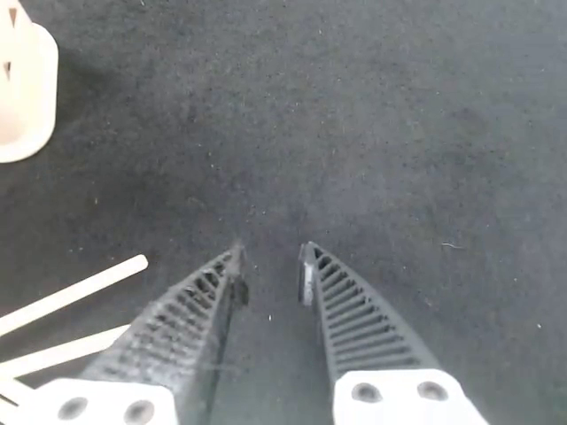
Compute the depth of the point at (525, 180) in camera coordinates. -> Its depth is about 18.2 centimetres.
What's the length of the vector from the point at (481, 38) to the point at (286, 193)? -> Looks like 13.1 centimetres.
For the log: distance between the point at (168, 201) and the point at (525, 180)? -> They're about 15.9 centimetres apart.
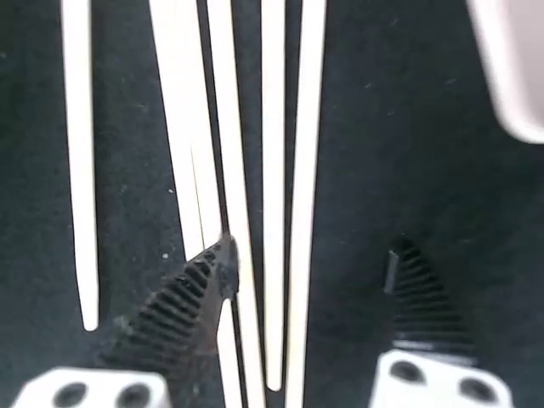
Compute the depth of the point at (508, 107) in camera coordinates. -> Its depth is about 11.5 centimetres.
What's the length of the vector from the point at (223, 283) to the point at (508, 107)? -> Looks like 10.0 centimetres.
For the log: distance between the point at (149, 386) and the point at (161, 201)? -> They're about 5.8 centimetres apart.
